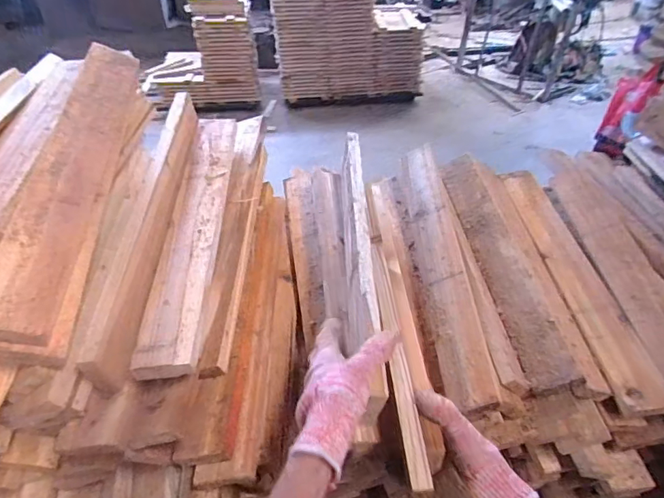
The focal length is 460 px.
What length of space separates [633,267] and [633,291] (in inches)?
1.94

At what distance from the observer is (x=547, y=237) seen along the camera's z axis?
0.773 m

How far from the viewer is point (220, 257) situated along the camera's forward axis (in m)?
0.595

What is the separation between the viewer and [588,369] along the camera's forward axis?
0.574m

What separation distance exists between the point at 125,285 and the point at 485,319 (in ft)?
1.461

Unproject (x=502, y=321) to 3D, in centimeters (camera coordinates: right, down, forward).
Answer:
(24.4, 10.6, 63.6)

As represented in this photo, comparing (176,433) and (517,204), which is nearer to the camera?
(176,433)

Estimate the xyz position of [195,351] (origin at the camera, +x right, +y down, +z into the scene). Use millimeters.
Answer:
(-141, 110, 476)

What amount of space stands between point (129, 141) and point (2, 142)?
0.509 feet

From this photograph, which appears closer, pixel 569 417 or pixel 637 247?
pixel 569 417

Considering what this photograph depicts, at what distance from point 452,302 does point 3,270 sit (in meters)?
0.510

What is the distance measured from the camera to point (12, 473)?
52.2 centimetres

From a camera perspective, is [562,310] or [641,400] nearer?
[641,400]

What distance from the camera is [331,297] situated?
605 mm

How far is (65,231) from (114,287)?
0.075 metres

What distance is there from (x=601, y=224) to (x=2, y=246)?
0.834m

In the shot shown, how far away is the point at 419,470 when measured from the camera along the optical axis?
38.9 centimetres

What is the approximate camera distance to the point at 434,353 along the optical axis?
1.953ft

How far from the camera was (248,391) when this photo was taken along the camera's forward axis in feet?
1.703

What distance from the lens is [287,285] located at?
27.81 inches

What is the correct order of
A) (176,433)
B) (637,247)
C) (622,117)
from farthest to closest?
(622,117) → (637,247) → (176,433)

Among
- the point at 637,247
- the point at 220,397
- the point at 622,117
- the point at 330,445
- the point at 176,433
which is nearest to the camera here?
the point at 330,445

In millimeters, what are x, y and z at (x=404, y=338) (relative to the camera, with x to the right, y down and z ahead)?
(82, 103, 504)
